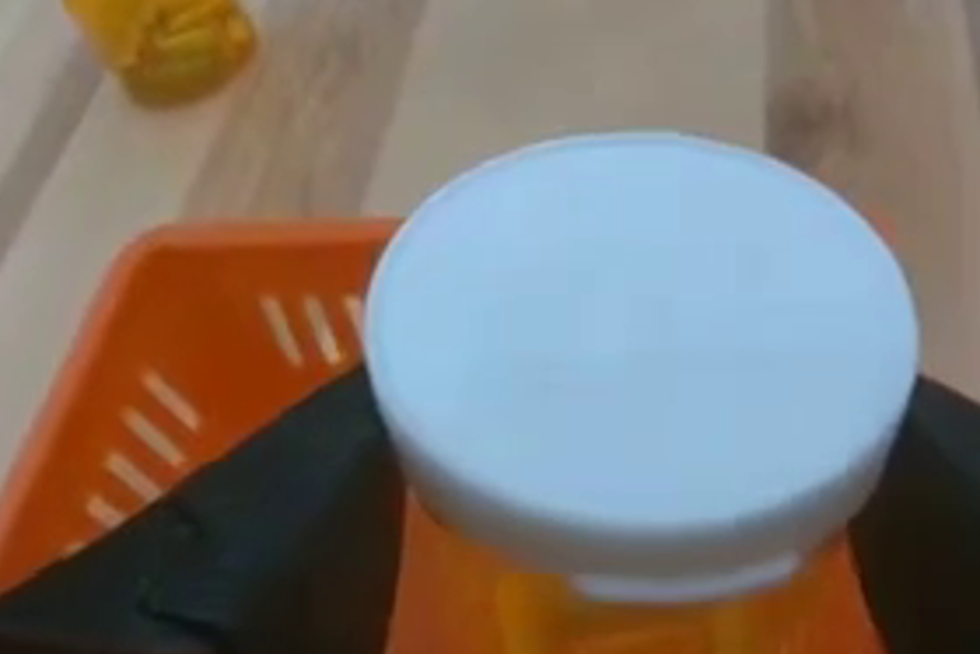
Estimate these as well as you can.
Input: Suppose the lens faces north horizontally: is the white cap at (638, 316) more to the east or west of the image centre?
Output: east
Input: With x growing to the right, is centre_x minus the white cap at (638, 316)'s x greater than zero?
Output: no
Input: With 12 o'clock as straight ahead, which is closer to the direction of the basket at (218, 337) for a viewer at the camera looking where it looks: 3 o'clock or 9 o'clock?
Output: 9 o'clock
